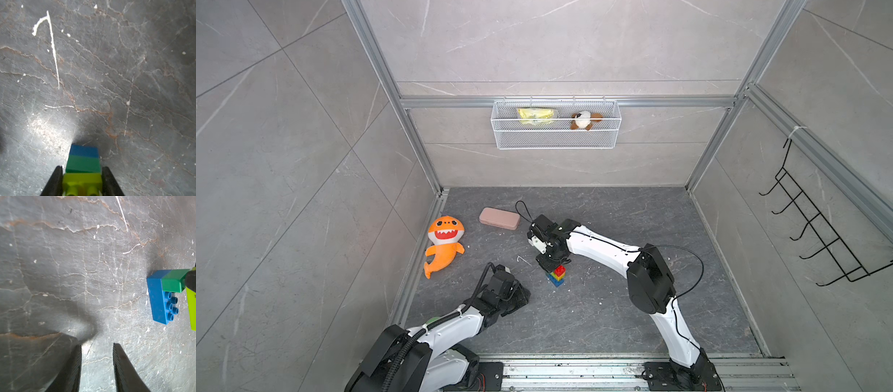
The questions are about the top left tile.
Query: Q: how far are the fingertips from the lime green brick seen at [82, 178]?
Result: The lime green brick seen at [82, 178] sits 1.2 cm from the gripper's fingertips.
